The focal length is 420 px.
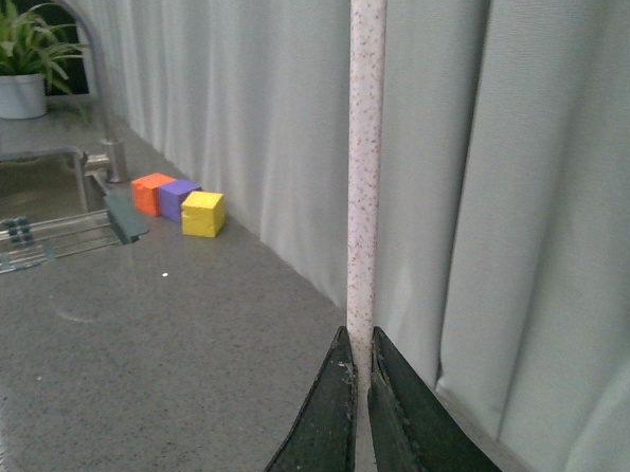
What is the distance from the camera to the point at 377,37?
76 mm

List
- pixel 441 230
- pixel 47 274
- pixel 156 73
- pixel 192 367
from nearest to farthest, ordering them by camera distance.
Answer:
pixel 441 230 < pixel 192 367 < pixel 47 274 < pixel 156 73

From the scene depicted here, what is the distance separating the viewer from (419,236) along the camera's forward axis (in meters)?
0.442

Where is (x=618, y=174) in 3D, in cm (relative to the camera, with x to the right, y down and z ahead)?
(20.8, -4.2, 28.8)

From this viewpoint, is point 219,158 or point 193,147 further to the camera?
point 193,147

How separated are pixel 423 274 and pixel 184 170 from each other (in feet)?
2.206

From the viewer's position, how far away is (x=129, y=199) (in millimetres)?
824

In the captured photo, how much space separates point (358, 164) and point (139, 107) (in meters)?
1.179

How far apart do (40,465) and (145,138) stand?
3.026 ft

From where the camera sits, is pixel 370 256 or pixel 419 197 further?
pixel 419 197

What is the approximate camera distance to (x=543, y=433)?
1.248 feet

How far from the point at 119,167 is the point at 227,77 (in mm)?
340

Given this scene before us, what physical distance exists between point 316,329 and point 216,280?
0.176 meters

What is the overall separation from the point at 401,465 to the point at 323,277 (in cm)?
54.6

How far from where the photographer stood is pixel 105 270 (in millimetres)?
633

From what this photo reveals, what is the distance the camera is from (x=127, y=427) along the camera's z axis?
0.408 m

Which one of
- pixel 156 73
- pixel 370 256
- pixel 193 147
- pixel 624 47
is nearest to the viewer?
pixel 370 256

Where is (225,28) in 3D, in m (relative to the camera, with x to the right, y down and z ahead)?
(-0.140, -0.323, 0.658)

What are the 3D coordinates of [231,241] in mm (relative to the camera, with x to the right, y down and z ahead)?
(-145, 10, 729)

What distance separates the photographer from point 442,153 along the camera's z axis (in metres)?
0.378

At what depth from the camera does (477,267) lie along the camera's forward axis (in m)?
0.352

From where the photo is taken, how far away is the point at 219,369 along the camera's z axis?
48.4 cm

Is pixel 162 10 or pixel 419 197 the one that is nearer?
pixel 419 197
